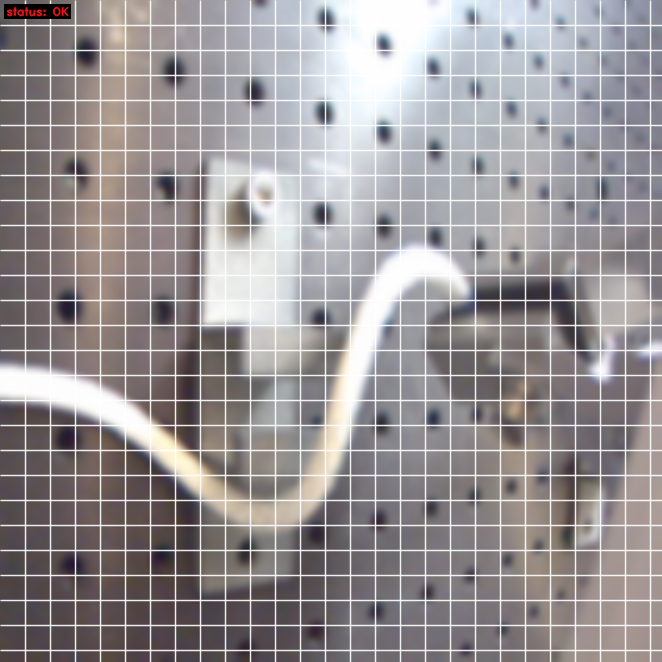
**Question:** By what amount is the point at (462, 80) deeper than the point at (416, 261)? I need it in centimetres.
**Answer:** Around 8.0 cm

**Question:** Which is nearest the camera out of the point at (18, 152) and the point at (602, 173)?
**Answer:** The point at (18, 152)

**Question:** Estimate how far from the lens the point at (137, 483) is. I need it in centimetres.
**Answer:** Around 12.9 cm

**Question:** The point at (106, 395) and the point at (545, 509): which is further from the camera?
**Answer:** The point at (545, 509)

